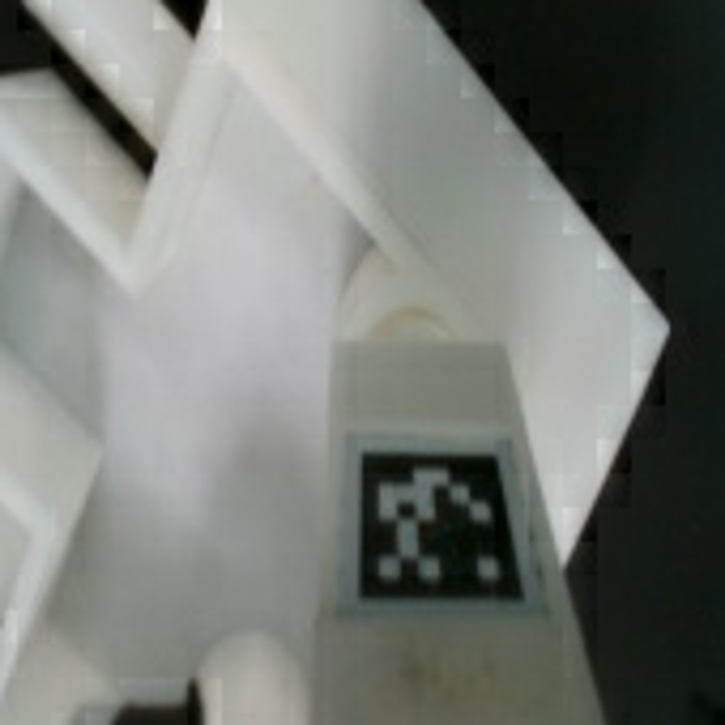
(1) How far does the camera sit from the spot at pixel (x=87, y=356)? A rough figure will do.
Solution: The spot at pixel (x=87, y=356) lies at roughly 6 in from the camera.
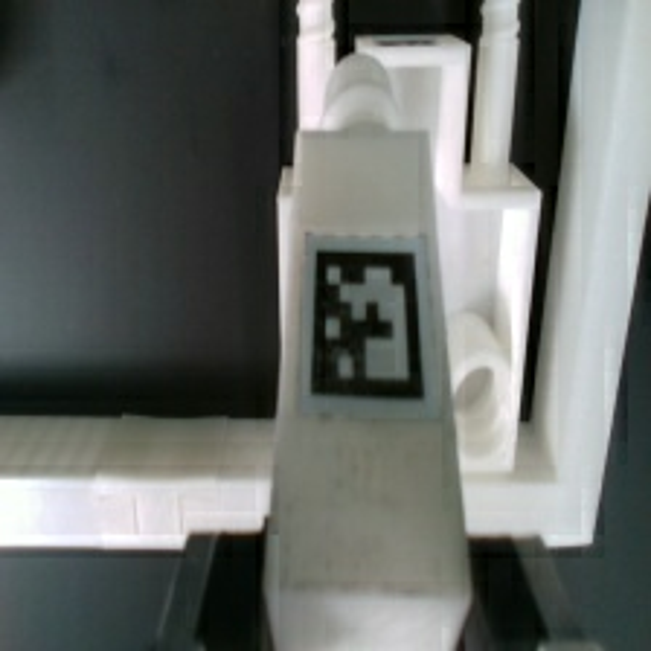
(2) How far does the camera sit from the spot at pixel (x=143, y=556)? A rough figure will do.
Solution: The spot at pixel (x=143, y=556) lies at roughly 10 in from the camera.
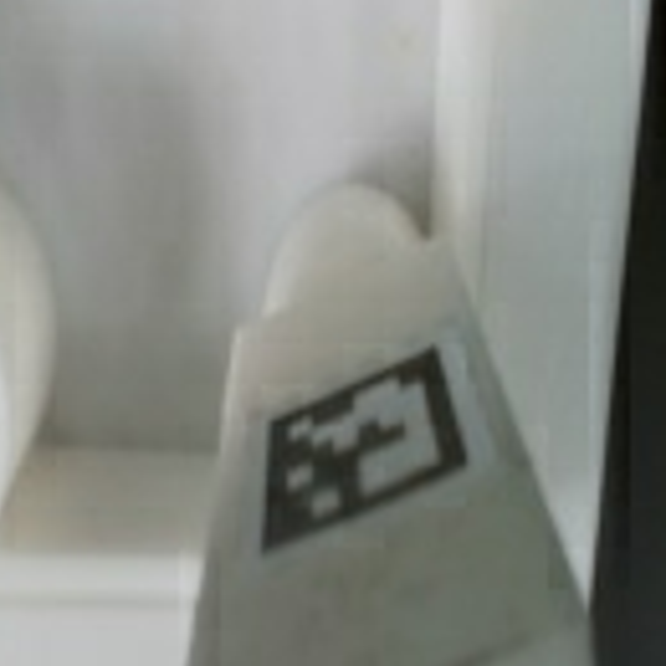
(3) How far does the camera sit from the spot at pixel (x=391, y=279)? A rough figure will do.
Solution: The spot at pixel (x=391, y=279) lies at roughly 4 in from the camera.
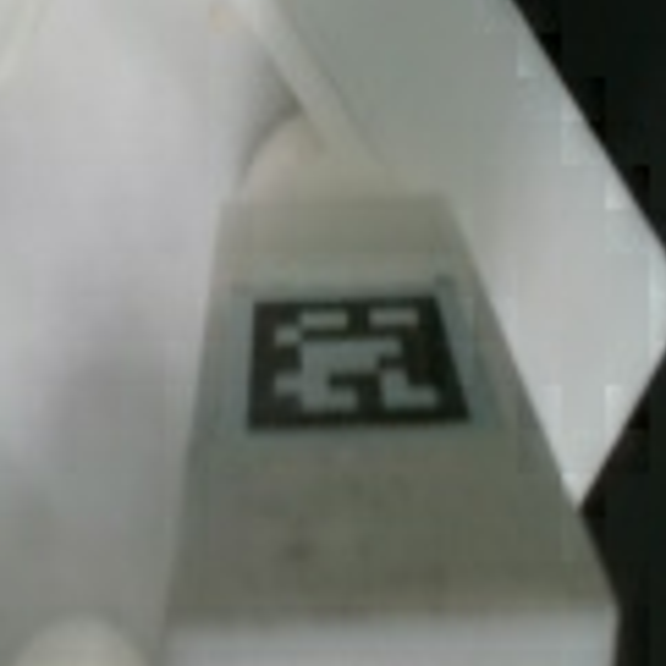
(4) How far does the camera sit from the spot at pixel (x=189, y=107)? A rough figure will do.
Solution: The spot at pixel (x=189, y=107) lies at roughly 6 in from the camera.
